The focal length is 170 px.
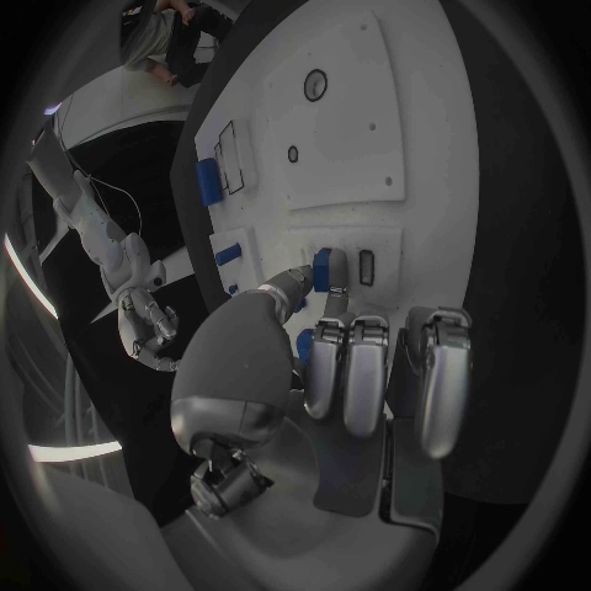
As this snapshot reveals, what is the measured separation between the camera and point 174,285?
1263mm

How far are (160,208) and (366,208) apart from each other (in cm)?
161.8

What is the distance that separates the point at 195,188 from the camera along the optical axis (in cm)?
31.4

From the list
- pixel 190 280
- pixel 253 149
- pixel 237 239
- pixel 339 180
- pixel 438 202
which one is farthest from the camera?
pixel 190 280

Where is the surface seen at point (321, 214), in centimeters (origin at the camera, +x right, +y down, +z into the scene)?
(2.1, -5.7, 13.6)

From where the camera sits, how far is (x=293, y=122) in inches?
4.19

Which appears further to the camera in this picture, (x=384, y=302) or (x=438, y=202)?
(x=384, y=302)

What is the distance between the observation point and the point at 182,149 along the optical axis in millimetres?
298

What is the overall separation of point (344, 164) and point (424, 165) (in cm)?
5.3

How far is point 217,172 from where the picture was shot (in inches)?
8.17

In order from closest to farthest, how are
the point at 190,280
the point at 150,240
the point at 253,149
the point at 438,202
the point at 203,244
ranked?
1. the point at 438,202
2. the point at 253,149
3. the point at 203,244
4. the point at 150,240
5. the point at 190,280

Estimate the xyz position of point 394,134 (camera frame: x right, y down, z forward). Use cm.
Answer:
(5.7, -7.7, 7.0)

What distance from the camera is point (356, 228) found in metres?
0.113

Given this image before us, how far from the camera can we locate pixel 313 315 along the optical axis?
0.644 ft

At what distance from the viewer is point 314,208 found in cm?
13.8

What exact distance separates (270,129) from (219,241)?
18.4 cm

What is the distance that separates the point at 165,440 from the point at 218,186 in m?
1.441

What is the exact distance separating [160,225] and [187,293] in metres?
0.553

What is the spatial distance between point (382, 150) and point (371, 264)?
63 mm

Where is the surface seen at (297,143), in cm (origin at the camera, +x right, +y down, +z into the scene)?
(0.0, -10.0, 11.3)

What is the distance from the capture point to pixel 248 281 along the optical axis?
24.7 cm

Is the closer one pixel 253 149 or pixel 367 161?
pixel 367 161

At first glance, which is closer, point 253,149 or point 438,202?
point 438,202
